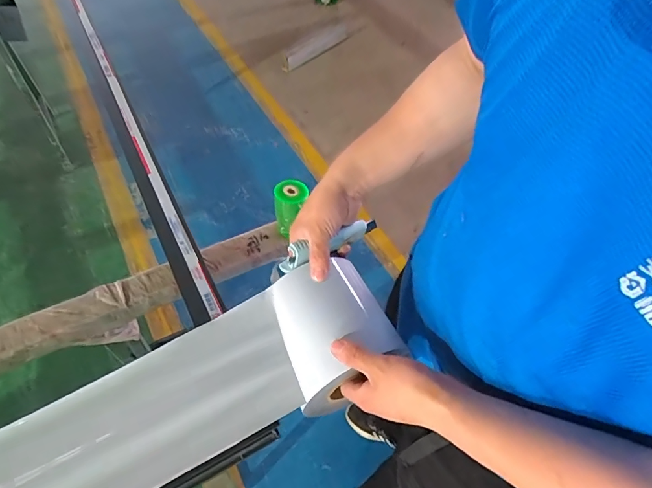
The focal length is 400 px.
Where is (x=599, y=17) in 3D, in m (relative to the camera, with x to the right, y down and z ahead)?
(0.138, -0.114, 0.200)

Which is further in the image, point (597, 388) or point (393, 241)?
point (393, 241)

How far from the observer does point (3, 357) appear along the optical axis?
564 mm

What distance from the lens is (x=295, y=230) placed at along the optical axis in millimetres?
521

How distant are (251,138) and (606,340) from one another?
2.29 meters

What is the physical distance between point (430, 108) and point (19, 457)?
571 millimetres

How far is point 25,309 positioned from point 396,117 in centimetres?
190.5

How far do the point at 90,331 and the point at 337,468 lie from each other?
0.96 metres

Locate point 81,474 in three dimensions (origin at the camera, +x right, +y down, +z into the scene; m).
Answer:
(-0.240, 0.226, 0.389)

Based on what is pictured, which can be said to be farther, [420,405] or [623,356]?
[420,405]

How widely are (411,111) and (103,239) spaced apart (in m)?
1.90

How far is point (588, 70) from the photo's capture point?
0.685 feet

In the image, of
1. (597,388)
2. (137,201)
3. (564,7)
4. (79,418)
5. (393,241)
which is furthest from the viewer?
(137,201)

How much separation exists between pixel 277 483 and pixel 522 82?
127.4 centimetres

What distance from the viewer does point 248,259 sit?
0.68 meters

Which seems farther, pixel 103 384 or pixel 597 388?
pixel 103 384

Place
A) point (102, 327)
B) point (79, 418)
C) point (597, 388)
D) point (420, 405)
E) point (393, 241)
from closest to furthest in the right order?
point (597, 388), point (420, 405), point (79, 418), point (102, 327), point (393, 241)

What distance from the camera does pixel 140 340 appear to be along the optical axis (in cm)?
68.7

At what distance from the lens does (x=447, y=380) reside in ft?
1.26

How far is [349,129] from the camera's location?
2.75 m

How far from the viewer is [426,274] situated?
45.5cm

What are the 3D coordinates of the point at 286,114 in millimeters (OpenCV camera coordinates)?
(-260, -863, 2635)

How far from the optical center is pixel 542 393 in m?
0.34
